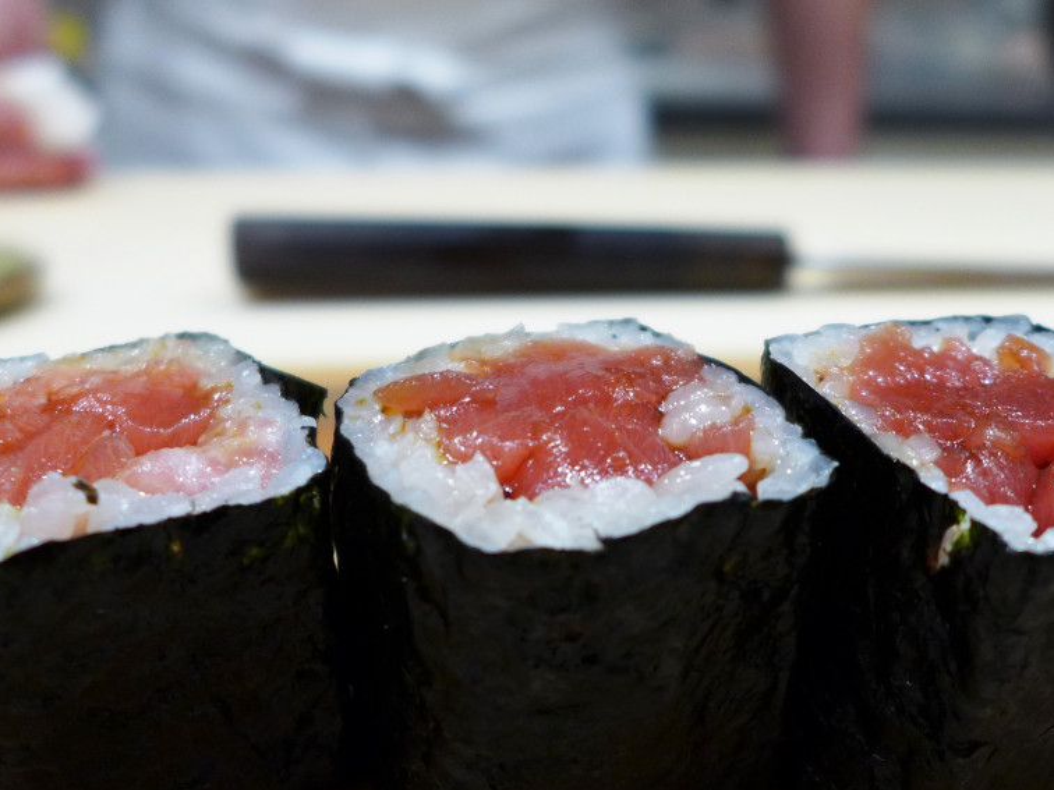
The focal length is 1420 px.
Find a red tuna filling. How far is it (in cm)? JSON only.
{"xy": [562, 415], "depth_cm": 8.7}
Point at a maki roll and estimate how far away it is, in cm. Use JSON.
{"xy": [569, 602], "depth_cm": 8.0}
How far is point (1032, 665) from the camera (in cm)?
8.4
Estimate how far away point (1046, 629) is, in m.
0.082
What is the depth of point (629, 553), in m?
0.079
